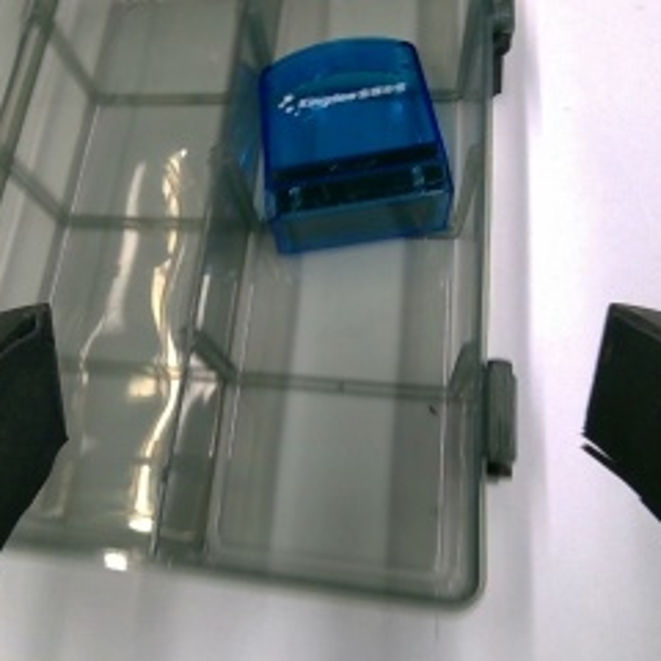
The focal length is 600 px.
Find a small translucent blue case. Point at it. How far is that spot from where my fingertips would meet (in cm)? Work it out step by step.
Where the fingertips would meet: pixel (336, 340), depth ≈ 11.2 cm
Small translucent blue case: pixel (356, 136), depth ≈ 16.5 cm
Forward = object depth - fingertip depth = 16.5 - 11.2 = 5.3 cm
Right of the fingertips ≈ 1.0 cm
Down from the fingertips ≈ -5.6 cm
Total distance = sqrt(forward^2 + right^2 + down^2) = sqrt(5.3^2 + 1.0^2 + (-5.6)^2) = 7.8 cm
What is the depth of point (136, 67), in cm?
21.4
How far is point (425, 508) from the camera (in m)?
0.156
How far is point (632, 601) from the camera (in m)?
0.142
